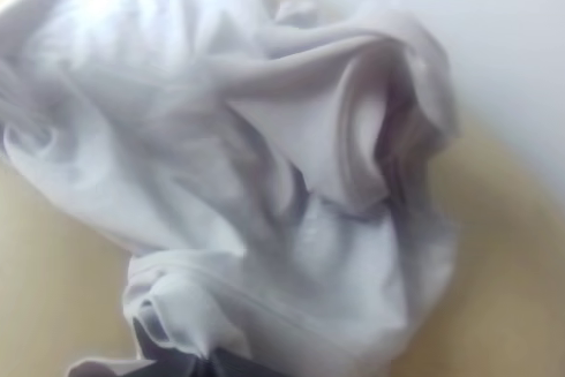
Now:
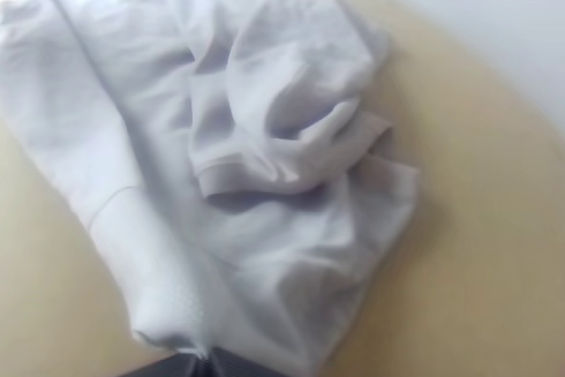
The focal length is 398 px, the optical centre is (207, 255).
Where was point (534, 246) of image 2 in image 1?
[507, 353]
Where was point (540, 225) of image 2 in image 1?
[516, 322]
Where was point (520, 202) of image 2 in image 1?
[495, 296]
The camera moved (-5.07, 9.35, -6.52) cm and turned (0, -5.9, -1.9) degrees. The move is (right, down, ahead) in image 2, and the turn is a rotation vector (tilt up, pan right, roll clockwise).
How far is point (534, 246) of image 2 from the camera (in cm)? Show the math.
Same point in image 1: (507, 353)
Lens distortion: too large to triangulate
Estimated depth ≈ 27.7 cm
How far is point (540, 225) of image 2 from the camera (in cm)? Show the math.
Same point in image 1: (516, 322)
Lens distortion: too large to triangulate
Estimated depth ≈ 28.6 cm
